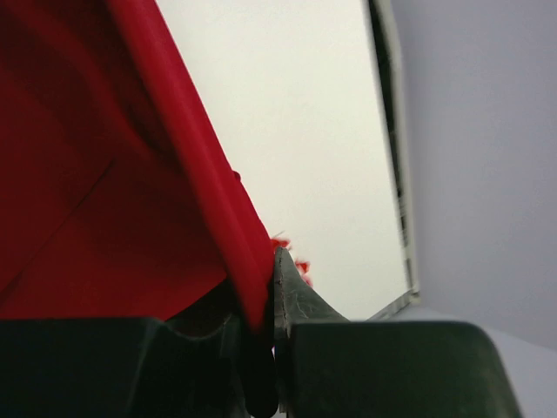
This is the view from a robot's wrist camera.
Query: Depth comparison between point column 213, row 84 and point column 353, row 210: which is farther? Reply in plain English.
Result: Comparing point column 353, row 210 and point column 213, row 84, the more distant object is point column 353, row 210.
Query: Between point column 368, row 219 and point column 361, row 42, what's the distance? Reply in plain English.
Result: Measured point to point, point column 368, row 219 and point column 361, row 42 are 343 millimetres apart.
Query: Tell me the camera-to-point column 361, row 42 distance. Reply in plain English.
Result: Point column 361, row 42 has a depth from the camera of 653 millimetres.
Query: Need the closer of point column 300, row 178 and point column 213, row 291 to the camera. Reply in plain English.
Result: Checking point column 300, row 178 against point column 213, row 291, the one with less depth is point column 213, row 291.
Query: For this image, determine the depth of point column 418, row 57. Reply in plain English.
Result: Point column 418, row 57 is at a depth of 625 millimetres.
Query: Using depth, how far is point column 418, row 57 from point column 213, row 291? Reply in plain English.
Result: From point column 418, row 57 to point column 213, row 291 it is 668 millimetres.
